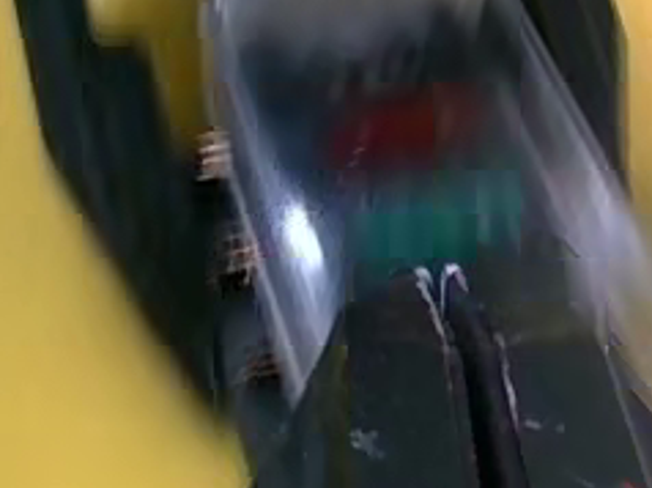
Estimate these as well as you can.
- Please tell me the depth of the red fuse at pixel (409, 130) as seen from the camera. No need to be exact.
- 13 cm.
